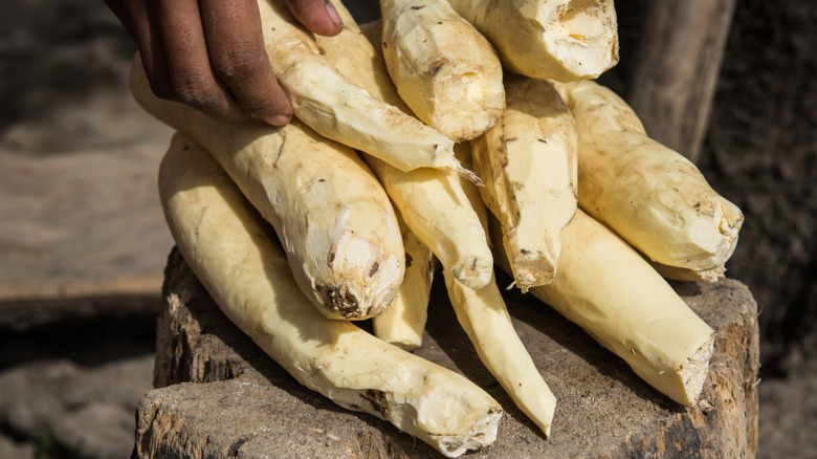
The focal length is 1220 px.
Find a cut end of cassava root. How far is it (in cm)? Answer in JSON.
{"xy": [697, 372], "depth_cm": 43.9}
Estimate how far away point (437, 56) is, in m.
0.46
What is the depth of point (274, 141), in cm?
47.4
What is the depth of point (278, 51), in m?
0.48
